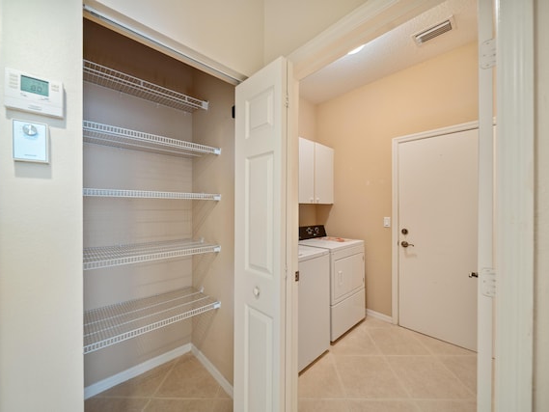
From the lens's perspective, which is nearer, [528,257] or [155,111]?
[528,257]

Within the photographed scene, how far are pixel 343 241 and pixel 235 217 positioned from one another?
1.76 meters

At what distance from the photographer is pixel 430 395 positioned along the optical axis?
163cm

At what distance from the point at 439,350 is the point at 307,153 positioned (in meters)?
2.48

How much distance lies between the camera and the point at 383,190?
108 inches

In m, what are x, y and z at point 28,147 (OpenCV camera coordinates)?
(-0.84, -0.20, 0.80)

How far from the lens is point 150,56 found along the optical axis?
6.27ft

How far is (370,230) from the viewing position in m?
2.85

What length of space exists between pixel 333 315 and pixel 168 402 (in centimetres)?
152

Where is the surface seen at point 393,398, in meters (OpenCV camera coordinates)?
(0.88, 1.42, 1.61)

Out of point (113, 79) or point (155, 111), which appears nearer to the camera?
point (113, 79)

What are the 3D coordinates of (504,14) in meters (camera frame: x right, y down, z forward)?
(0.62, -0.51, 0.58)

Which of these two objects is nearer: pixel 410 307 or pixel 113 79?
pixel 113 79

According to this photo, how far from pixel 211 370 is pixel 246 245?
1285mm

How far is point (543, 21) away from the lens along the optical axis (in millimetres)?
530

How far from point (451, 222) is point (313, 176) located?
1.57m

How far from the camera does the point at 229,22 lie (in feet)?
4.26

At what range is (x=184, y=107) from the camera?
6.70 ft

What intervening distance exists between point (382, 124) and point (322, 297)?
7.16 feet

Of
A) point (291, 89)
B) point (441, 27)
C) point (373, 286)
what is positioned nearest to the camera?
point (291, 89)

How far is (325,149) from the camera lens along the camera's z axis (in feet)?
9.98

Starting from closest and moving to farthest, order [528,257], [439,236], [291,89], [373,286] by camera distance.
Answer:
1. [528,257]
2. [291,89]
3. [439,236]
4. [373,286]

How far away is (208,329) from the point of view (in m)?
1.92
